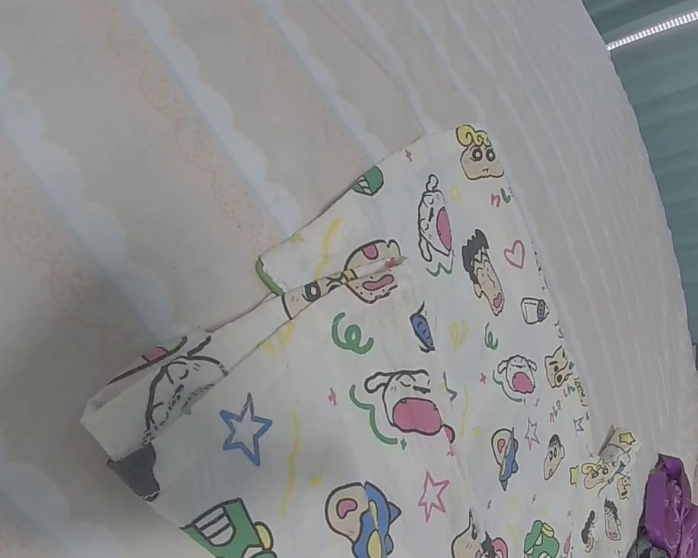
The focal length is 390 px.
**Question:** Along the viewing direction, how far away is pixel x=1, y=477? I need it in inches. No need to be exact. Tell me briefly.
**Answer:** Looking through the camera, pixel x=1, y=477 is about 4 inches away.

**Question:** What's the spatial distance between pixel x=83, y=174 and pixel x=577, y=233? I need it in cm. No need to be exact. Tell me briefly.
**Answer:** A string stretched from pixel x=83, y=174 to pixel x=577, y=233 would measure 47 centimeters.

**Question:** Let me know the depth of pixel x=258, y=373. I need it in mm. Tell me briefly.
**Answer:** In camera coordinates, pixel x=258, y=373 has a depth of 145 millimeters.

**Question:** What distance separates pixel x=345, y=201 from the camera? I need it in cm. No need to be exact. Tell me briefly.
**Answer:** From the viewpoint of this photo, pixel x=345, y=201 is 20 centimeters away.

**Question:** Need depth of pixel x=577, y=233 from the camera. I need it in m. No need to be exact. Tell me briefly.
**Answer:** Pixel x=577, y=233 lies at roughly 0.44 meters from the camera.

